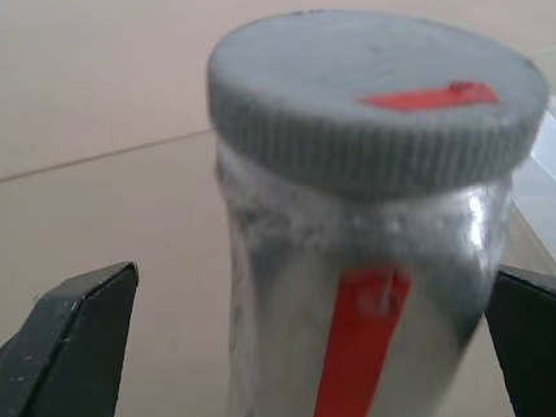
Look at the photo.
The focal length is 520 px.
Q1. Estimate how far from the lens the spot at pixel (372, 403) is. [millimeters] Roughly is fine.
A1. 86

Q2. depth from camera for the spot at pixel (355, 390)
[millimeters] Roughly is fine.
A2. 83

Q3. Please tell me the depth of the spot at pixel (278, 154) as seen from the camera. [millimeters] Roughly is fine.
A3. 63

Q4. Estimate the camera's range to the spot at pixel (398, 314). [millimeters] Roughly is fine.
A4. 74

Q5. How far into the scene is the spot at pixel (76, 307), counting from the camera (millimeters)? Roughly is fine.
A5. 72

Q6. Give me the depth of the spot at pixel (339, 258). [millimeters] Roughly is fine.
A6. 68

Q7. Taking 100 millimetres as the threshold, is the spot at pixel (457, 262) beyond it from the camera?
A7. no

